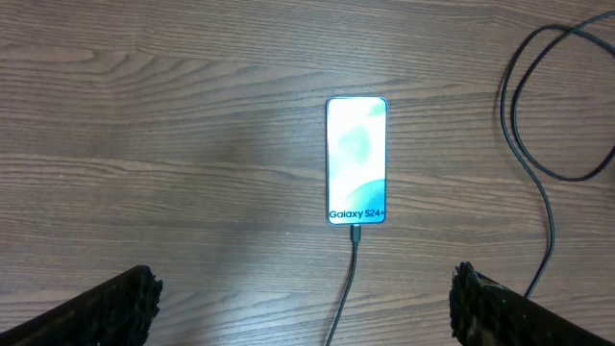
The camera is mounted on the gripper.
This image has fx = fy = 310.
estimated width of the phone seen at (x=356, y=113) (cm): 7
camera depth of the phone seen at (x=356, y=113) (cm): 38
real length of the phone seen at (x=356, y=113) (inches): 6
